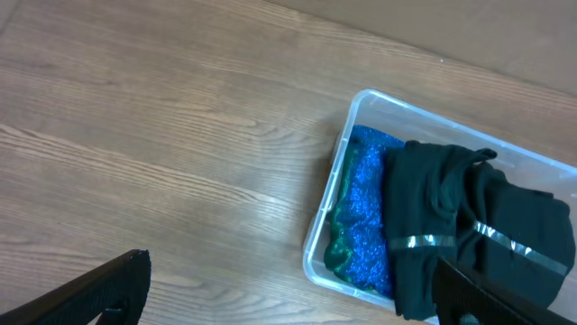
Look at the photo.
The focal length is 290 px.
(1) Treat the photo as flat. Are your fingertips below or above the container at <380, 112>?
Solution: Below
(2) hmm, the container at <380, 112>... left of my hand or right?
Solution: Right
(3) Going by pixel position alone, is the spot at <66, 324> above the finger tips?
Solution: No
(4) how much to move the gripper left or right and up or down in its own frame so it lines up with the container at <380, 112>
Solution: 13.8 centimetres right, then 5.6 centimetres down
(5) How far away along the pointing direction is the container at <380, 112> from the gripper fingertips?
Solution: 37.1 centimetres
